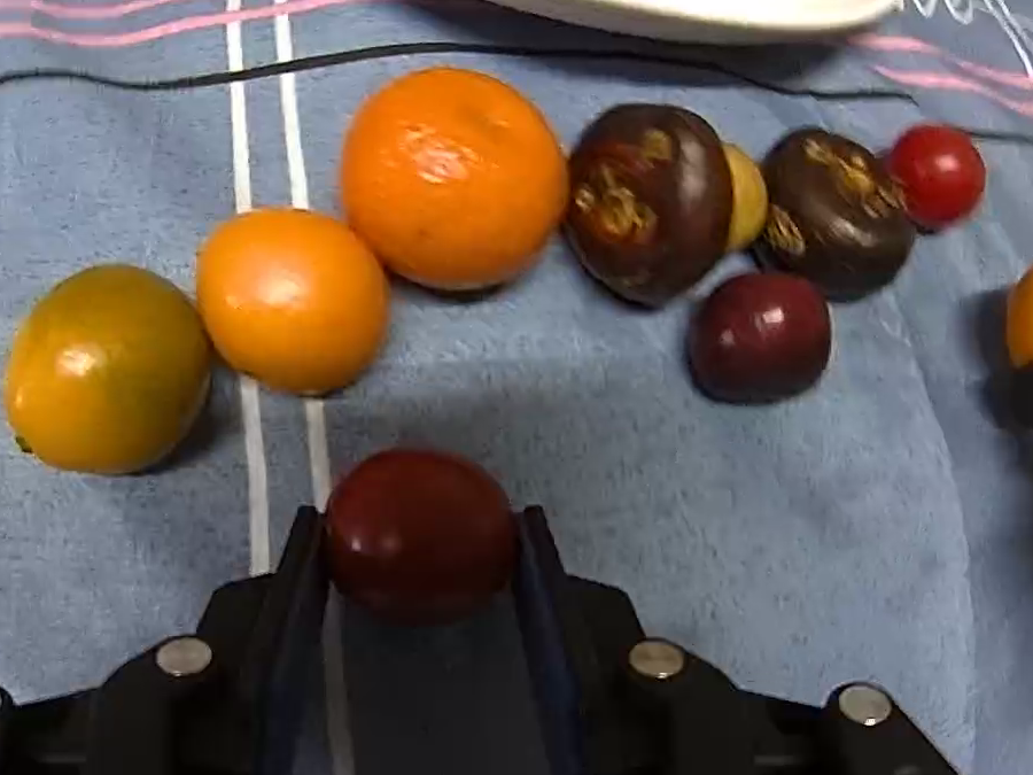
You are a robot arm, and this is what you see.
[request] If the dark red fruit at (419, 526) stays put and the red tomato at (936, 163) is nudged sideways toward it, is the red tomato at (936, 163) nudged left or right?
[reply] left
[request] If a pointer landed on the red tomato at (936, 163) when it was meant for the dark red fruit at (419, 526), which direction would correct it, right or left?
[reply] left
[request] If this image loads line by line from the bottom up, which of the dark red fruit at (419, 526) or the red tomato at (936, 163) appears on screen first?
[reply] the dark red fruit
